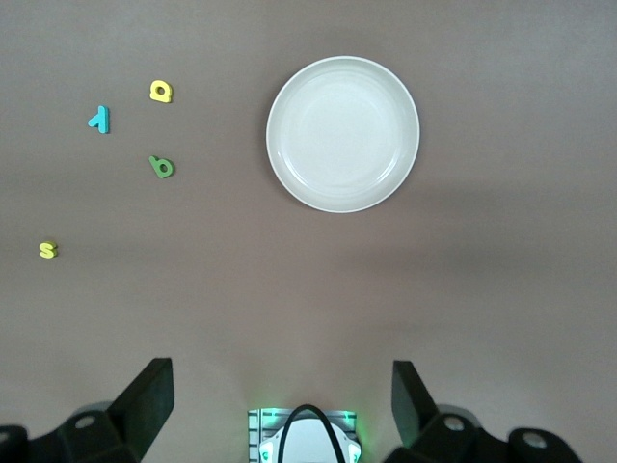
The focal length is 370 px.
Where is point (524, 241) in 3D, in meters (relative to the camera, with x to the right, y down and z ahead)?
(0.322, 0.013, 0.558)

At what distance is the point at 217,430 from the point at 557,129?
0.739 metres

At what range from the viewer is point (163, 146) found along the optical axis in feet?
1.661

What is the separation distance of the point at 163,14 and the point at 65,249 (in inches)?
14.27

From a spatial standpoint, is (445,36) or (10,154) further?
(10,154)

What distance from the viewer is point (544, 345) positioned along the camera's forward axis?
0.623 metres

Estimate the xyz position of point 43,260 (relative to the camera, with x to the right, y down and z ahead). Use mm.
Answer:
(-407, 42, 562)

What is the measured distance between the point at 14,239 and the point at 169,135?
0.954ft

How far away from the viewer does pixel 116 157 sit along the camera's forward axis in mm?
511

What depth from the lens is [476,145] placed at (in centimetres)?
51.0

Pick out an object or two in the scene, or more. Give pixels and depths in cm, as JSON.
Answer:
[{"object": "beige plate", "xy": [342, 133], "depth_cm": 49.9}]

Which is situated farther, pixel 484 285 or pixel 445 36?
pixel 484 285

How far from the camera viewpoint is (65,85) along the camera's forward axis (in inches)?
18.80

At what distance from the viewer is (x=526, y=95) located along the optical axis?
0.488 m

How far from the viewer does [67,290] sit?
0.580 m

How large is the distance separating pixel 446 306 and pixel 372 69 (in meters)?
0.375

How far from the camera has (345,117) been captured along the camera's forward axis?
0.491 meters

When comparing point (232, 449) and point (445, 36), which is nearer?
point (445, 36)
